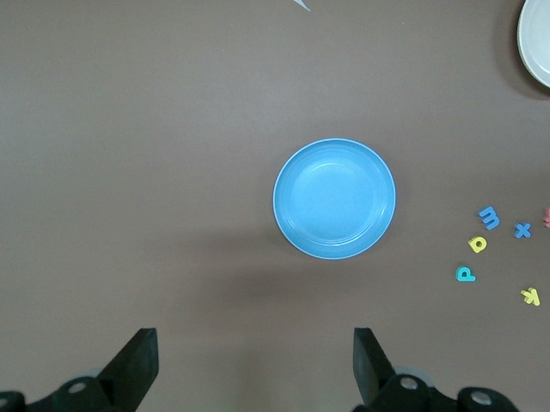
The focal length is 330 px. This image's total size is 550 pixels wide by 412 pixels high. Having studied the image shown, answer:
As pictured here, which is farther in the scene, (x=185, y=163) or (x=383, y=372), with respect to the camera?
(x=185, y=163)

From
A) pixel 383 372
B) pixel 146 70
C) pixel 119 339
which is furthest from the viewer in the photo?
pixel 119 339

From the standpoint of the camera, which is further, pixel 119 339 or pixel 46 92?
pixel 119 339

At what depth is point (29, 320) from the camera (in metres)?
0.60

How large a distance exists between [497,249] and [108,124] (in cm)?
69.0

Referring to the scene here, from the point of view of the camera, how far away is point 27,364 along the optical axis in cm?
60.9

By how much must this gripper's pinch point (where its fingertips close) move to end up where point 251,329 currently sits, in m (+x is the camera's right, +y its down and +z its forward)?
(-0.037, 0.152, 0.432)

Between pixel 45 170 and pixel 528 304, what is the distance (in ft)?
2.85

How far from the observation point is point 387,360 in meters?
0.12

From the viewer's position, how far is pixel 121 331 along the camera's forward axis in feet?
1.96

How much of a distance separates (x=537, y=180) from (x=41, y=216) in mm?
843

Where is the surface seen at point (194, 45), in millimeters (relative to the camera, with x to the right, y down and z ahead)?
(-131, -260, 521)

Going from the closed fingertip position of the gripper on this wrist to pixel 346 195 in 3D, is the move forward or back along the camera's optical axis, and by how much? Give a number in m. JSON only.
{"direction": "forward", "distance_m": 0.388}

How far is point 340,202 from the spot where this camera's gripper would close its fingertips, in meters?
0.41

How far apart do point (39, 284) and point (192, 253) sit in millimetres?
283

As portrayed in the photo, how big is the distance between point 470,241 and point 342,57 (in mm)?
377

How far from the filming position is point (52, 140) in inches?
21.46

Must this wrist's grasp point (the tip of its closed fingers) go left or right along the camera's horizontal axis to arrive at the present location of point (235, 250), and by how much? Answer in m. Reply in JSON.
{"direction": "left", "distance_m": 0.063}

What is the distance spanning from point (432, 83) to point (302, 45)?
0.714ft

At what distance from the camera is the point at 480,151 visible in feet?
1.79

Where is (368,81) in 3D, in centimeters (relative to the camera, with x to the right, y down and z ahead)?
(14.5, -20.4, 52.9)

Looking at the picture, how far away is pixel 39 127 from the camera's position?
0.54 metres

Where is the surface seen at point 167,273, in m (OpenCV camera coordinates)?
(-0.193, 0.111, 0.581)

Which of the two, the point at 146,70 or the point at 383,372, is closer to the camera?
the point at 383,372

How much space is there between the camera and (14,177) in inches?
21.85

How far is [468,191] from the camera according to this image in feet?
1.83

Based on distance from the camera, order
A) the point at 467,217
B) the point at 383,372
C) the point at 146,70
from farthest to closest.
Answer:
1. the point at 467,217
2. the point at 146,70
3. the point at 383,372
